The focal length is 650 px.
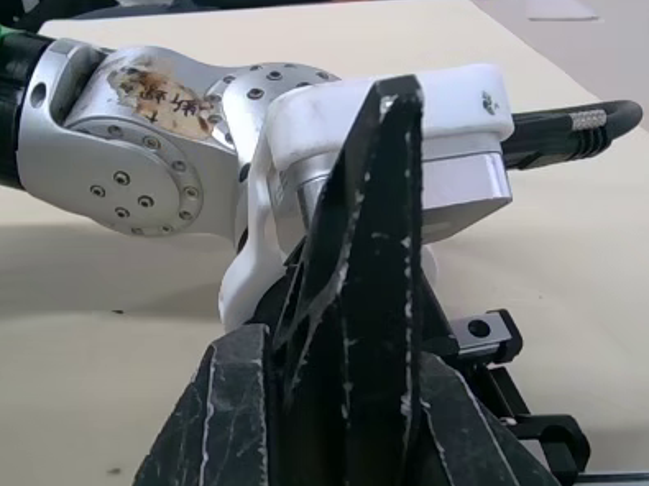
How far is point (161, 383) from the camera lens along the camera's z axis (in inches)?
8.40

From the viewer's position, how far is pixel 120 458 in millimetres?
184

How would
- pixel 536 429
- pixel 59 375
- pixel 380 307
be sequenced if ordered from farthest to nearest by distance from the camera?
pixel 59 375, pixel 536 429, pixel 380 307

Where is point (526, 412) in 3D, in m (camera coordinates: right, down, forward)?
(0.052, 0.044, 0.167)

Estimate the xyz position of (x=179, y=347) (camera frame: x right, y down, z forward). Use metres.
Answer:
(-0.053, 0.039, 0.229)

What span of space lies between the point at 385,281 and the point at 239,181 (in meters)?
0.15

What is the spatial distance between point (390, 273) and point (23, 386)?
188 mm

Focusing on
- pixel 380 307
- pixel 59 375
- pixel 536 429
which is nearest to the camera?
pixel 380 307

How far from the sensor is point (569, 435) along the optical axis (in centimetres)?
13.2

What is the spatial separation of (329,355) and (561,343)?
185 millimetres

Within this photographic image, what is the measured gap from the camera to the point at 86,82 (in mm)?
217

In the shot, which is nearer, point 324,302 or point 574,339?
point 324,302

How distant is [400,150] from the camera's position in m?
0.07

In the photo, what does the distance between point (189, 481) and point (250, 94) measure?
0.17 meters

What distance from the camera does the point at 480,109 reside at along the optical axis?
0.13 meters

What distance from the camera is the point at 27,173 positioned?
0.21 metres

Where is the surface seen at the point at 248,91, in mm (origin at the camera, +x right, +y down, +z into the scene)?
(-25, -50, 214)

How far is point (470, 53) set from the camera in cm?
49.3

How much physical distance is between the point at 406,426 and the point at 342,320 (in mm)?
13

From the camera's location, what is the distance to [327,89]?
0.14 m

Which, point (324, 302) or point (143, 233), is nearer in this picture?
point (324, 302)

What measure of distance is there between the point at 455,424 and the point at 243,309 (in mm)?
115

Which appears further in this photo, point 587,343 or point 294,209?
point 587,343
